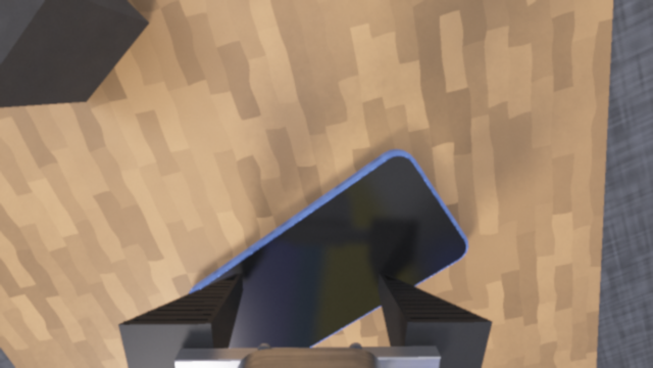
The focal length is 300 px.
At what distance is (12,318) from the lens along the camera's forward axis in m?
0.185

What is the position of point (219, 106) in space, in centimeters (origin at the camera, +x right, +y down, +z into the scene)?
(-5.2, -3.8, 14.6)

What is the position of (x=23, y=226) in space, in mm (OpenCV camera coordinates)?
(-167, 23, 165)

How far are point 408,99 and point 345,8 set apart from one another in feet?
0.164

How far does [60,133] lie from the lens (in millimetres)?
149

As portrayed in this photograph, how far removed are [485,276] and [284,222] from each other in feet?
0.402

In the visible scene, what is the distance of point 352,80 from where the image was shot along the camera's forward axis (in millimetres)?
142

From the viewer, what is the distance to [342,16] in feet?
0.440

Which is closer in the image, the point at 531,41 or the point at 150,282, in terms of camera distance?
the point at 531,41

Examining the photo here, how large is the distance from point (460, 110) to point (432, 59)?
29 millimetres

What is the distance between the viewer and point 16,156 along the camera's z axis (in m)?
0.153

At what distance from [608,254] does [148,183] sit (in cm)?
26.2

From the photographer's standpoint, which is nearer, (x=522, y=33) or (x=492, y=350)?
(x=522, y=33)

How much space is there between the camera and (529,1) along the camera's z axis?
0.132 m

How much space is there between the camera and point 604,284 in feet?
0.592

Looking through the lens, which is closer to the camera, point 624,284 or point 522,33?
point 522,33

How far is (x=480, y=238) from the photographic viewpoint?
0.169 meters

